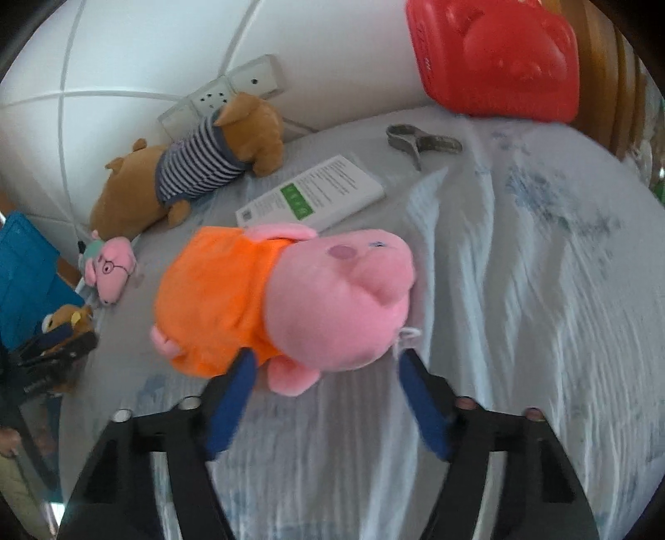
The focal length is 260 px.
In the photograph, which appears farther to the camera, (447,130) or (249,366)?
(447,130)

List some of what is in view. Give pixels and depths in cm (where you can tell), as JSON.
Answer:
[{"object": "blue box", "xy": [25, 273]}, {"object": "red plastic case", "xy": [494, 54]}, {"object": "orange dress", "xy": [218, 299], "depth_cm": 14.7}, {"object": "power strip", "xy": [224, 91], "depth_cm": 34.2}, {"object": "grey clip", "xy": [420, 143], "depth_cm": 27.6}, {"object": "green label", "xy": [296, 201], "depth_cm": 28.1}]

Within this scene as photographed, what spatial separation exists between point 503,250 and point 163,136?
594 mm

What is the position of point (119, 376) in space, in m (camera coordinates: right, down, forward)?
(-0.290, 0.129, 0.249)

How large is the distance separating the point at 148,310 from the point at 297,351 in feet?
0.93

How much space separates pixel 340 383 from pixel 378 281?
0.09m

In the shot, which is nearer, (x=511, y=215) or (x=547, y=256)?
(x=547, y=256)

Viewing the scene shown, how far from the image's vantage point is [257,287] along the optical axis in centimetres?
14.6

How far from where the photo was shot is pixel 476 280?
17.6 centimetres

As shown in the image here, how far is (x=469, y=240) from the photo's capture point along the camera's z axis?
19.5cm

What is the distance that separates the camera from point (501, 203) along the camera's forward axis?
204 millimetres

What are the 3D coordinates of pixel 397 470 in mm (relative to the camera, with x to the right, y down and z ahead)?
(44, 119, 127)

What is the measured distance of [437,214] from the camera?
8.68 inches

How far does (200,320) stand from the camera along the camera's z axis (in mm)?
146

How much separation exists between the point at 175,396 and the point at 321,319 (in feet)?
0.65

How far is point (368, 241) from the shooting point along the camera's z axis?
0.14 metres

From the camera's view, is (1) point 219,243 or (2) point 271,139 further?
(2) point 271,139

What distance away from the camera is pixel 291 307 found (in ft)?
0.44
